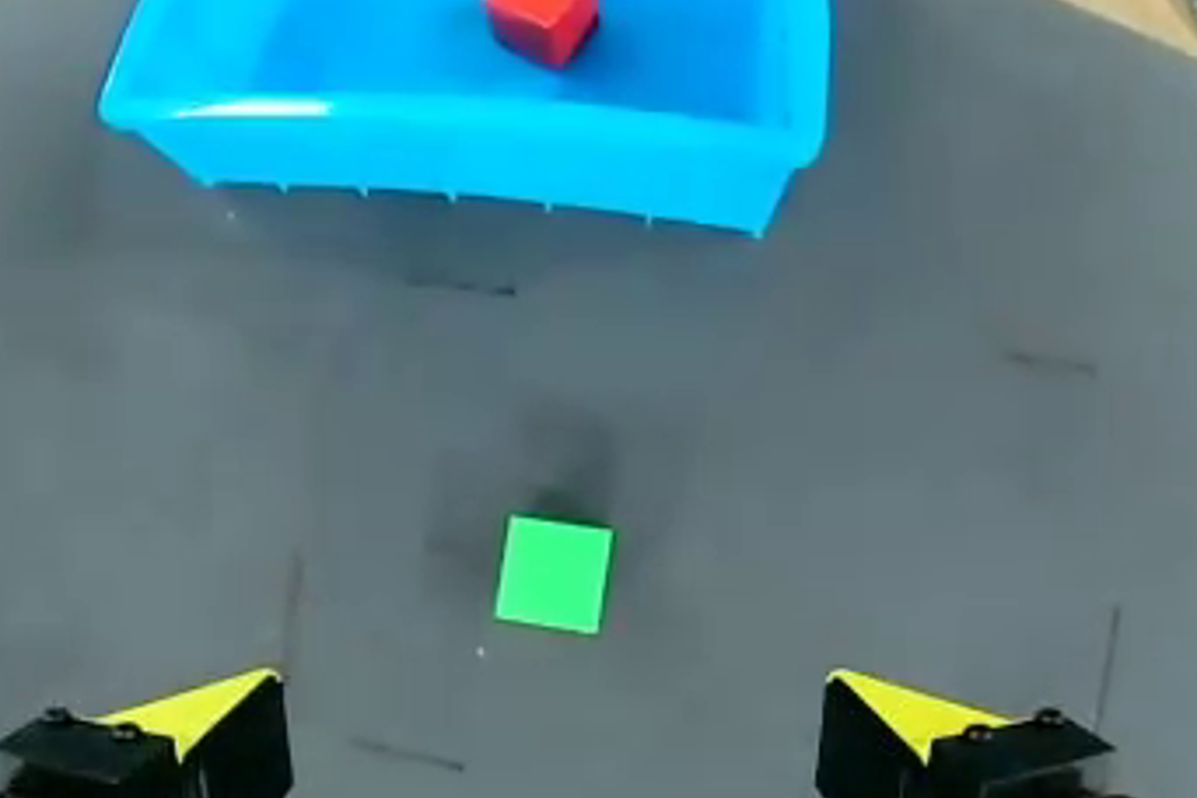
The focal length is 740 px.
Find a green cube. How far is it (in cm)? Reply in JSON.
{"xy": [547, 575], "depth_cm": 20.2}
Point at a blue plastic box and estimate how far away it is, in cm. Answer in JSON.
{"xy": [470, 166], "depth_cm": 21.9}
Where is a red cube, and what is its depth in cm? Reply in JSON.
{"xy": [540, 5], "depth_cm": 22.1}
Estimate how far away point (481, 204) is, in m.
0.25
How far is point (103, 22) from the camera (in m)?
0.28
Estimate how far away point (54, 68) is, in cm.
27.4
